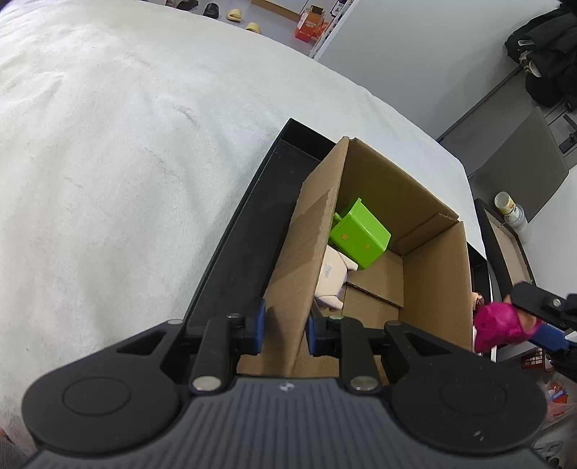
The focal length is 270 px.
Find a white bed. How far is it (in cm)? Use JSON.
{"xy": [126, 144], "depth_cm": 20.8}
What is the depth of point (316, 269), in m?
0.139
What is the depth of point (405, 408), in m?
0.047
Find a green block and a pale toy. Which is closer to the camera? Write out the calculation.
Green block: pixel (361, 235), depth ≈ 21.2 cm
Pale toy: pixel (330, 281), depth ≈ 18.1 cm
Compare the depths: 18.1 < 21.2
Closer to the camera: pale toy
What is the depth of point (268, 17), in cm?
155.4
